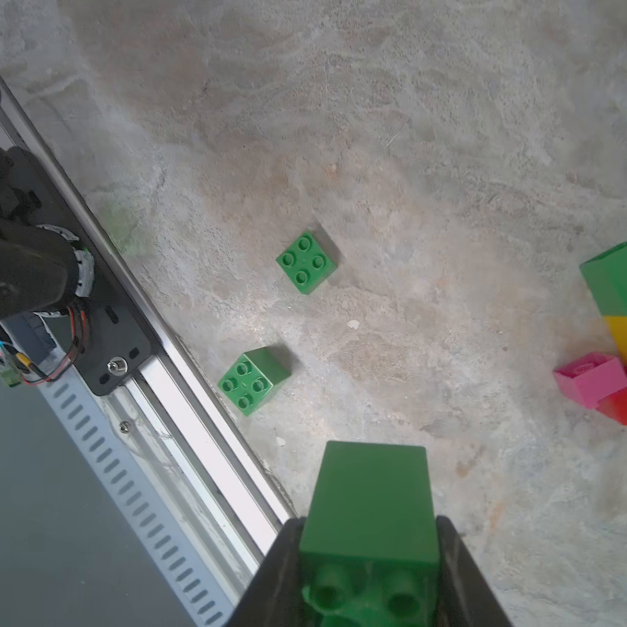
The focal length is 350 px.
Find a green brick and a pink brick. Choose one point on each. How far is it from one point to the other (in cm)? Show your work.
Green brick: at (370, 556), depth: about 7.5 cm
Pink brick: at (593, 377), depth: about 23.7 cm
Offset across the image: about 15.4 cm
Depth offset = 23.7 - 7.5 = 16.2 cm
Total distance = sqrt(offset across the image^2 + depth offset^2) = sqrt(15.4^2 + 16.2^2) = 22.4 cm
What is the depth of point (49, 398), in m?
0.320
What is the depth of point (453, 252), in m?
0.273
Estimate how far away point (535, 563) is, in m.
0.280
